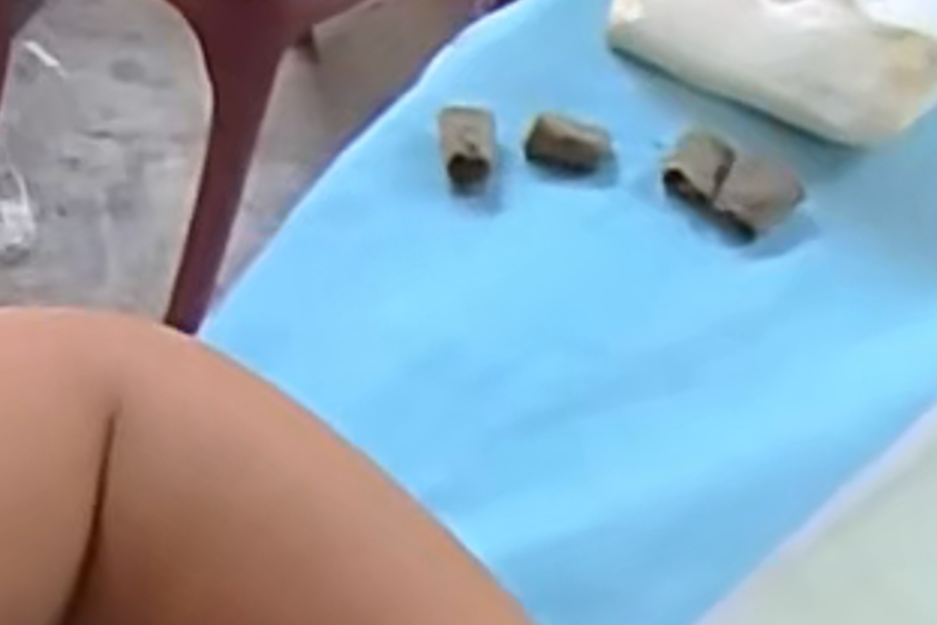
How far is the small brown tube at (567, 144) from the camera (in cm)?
50.8
